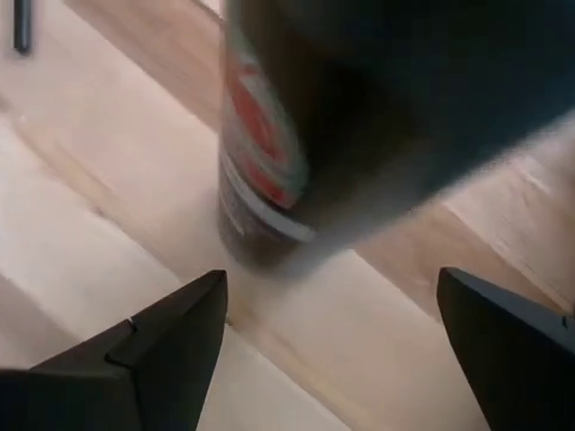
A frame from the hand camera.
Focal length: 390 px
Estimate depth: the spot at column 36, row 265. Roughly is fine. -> 13 cm from the camera.
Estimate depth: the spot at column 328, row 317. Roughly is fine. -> 14 cm from the camera.
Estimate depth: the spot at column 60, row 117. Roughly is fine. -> 15 cm from the camera.
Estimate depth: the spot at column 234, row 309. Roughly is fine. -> 14 cm from the camera.
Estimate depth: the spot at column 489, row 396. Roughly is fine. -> 8 cm from the camera.
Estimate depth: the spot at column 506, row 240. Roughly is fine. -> 16 cm from the camera.
